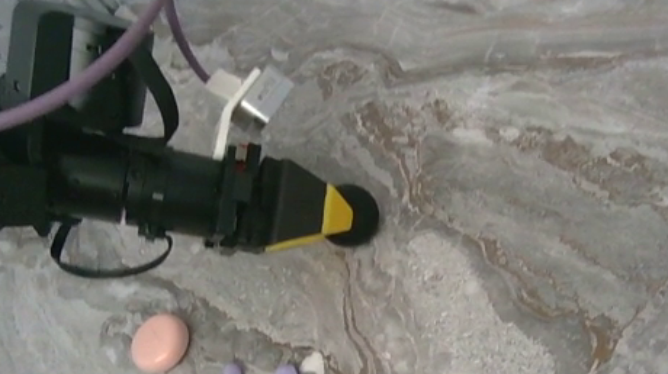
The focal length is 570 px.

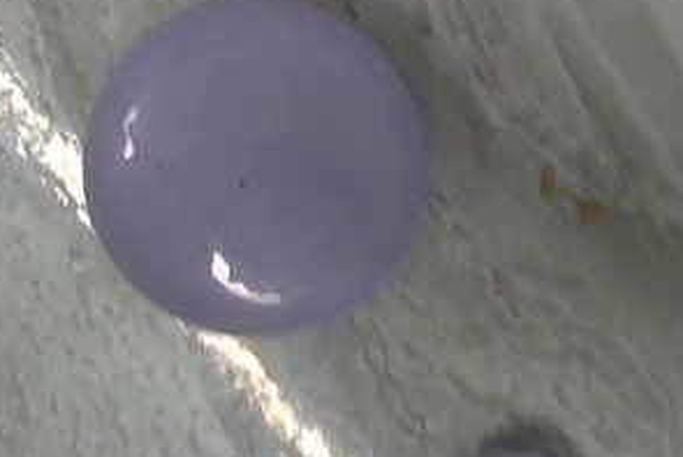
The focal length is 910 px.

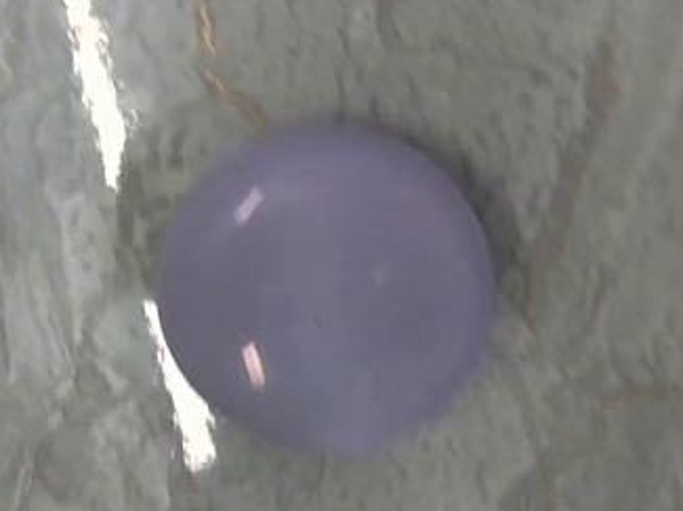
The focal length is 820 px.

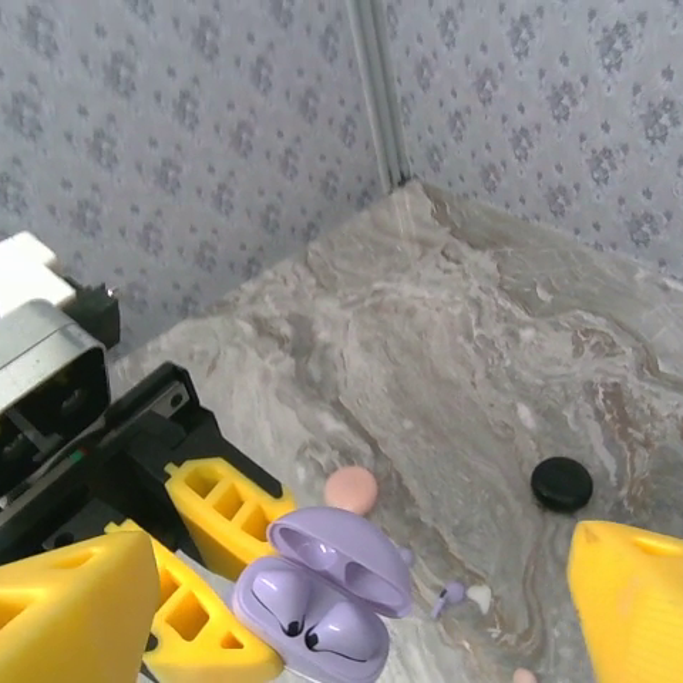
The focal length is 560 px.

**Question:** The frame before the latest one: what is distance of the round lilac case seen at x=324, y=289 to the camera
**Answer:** approximately 0.133 metres

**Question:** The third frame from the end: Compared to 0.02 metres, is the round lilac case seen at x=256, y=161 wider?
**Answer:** yes

